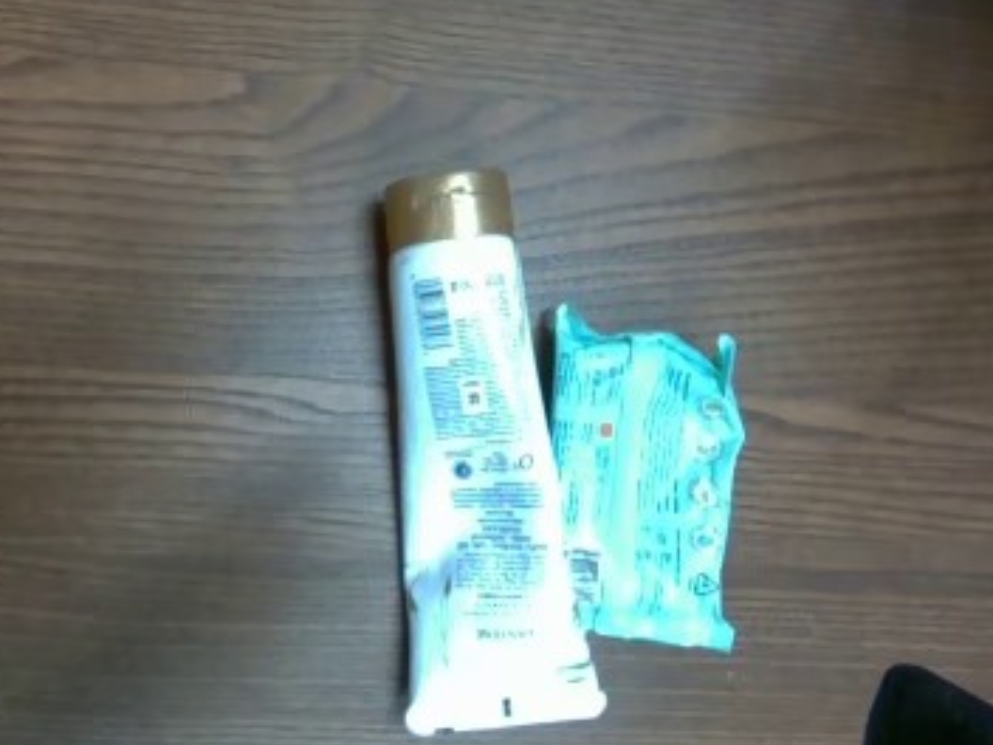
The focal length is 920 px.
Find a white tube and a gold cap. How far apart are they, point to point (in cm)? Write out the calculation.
White tube: at (497, 653), depth ≈ 34.0 cm
Gold cap: at (441, 207), depth ≈ 33.2 cm
Difference across the image ≈ 16.5 cm
Depth difference = 34.0 - 33.2 = 0.8 cm
Distance = sqrt(difference across the image^2 + depth difference^2) = sqrt(16.5^2 + 0.8^2) = 16.5 cm
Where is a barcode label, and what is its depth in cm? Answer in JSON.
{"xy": [430, 292], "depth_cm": 33.2}
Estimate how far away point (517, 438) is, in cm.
33.3
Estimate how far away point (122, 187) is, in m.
0.36
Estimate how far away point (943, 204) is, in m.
0.40
